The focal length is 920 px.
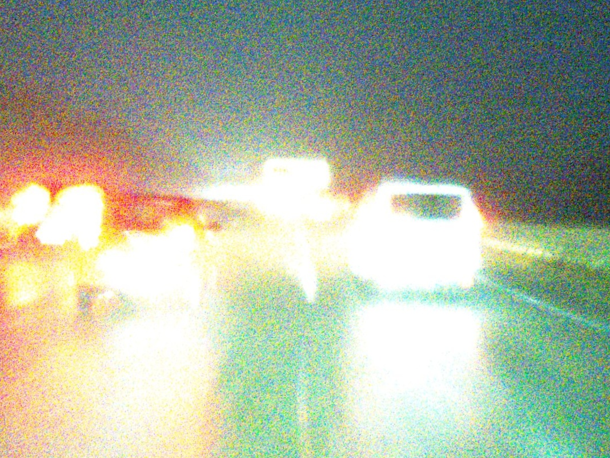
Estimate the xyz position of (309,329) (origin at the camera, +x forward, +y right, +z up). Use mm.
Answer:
(11143, 53, -1143)

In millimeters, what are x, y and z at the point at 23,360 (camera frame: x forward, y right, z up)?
(8602, -2622, -1162)

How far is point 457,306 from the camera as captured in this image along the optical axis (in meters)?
13.6

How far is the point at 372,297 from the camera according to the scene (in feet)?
43.7

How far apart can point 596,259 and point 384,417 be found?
17.6 meters

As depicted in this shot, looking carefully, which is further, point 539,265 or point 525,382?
point 539,265

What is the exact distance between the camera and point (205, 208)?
10684mm

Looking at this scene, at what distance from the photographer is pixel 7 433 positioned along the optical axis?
6048 millimetres

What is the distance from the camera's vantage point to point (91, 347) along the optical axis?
33.4ft

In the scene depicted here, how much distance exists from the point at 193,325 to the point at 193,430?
463cm

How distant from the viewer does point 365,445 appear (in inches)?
239

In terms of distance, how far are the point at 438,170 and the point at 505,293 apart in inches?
75.7

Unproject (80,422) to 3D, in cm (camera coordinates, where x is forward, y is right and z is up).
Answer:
(626, -152, -124)

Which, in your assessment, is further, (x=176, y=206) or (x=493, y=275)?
(x=493, y=275)

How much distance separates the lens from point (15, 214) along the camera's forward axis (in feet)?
61.8

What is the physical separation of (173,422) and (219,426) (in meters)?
0.36

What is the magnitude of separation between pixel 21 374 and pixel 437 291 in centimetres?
699

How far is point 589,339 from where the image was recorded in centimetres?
1088

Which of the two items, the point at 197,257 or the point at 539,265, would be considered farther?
the point at 539,265

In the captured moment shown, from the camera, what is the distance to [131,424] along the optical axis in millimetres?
6257

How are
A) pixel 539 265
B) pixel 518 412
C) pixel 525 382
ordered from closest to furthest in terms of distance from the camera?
pixel 518 412 < pixel 525 382 < pixel 539 265

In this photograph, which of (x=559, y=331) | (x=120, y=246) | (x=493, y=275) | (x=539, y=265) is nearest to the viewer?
(x=120, y=246)

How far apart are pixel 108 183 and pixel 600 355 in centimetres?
571
